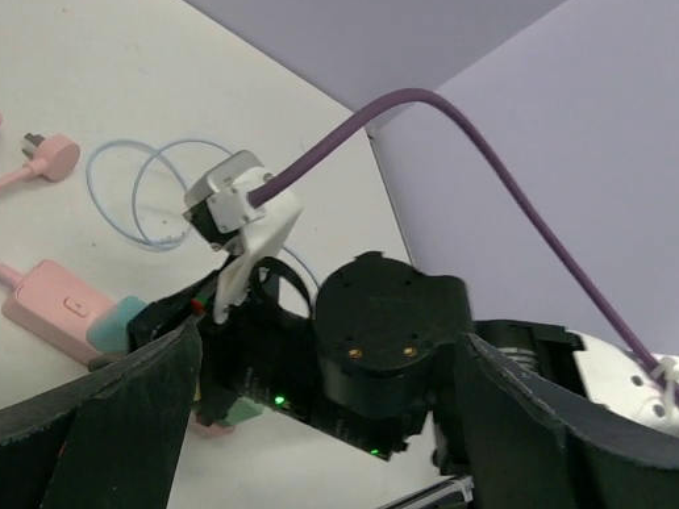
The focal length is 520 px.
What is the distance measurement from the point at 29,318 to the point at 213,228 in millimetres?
195

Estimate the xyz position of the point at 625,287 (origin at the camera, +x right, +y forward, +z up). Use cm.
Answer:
(44.9, 79.3, -5.2)

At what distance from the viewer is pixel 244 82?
75.8cm

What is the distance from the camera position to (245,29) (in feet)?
2.640

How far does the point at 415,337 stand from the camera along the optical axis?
0.213 metres

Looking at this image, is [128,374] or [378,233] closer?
[128,374]

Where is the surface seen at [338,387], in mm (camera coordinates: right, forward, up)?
(0, 225, -59)

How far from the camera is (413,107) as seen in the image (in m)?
1.090

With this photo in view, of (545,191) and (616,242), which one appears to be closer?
(616,242)

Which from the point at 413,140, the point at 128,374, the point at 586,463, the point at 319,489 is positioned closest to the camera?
the point at 586,463

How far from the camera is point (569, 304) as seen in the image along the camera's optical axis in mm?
840

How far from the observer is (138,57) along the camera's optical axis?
0.597 m

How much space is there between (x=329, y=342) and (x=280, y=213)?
8.6cm

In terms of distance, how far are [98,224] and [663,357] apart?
44.5cm

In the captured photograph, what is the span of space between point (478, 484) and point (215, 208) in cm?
17.7

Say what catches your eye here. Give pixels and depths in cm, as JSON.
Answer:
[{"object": "teal plug", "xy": [125, 320], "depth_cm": 36.0}, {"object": "strip", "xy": [53, 307], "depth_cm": 36.3}]

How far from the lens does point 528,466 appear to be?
0.087 m

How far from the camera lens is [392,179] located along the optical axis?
43.00 inches
